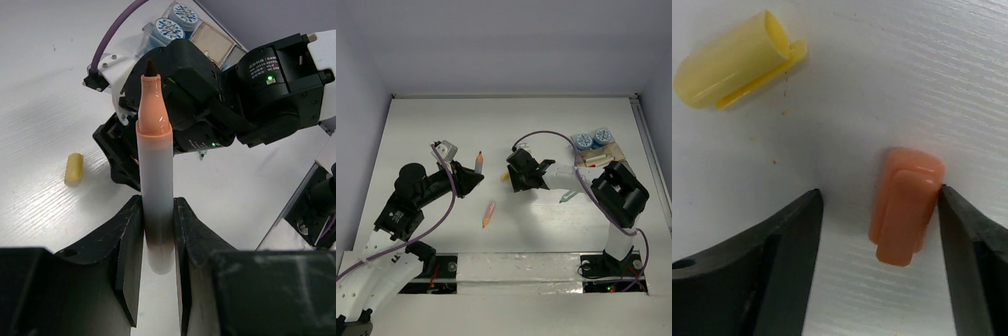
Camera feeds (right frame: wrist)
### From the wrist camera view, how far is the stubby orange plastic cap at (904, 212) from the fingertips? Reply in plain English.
Approximately 1.4cm.

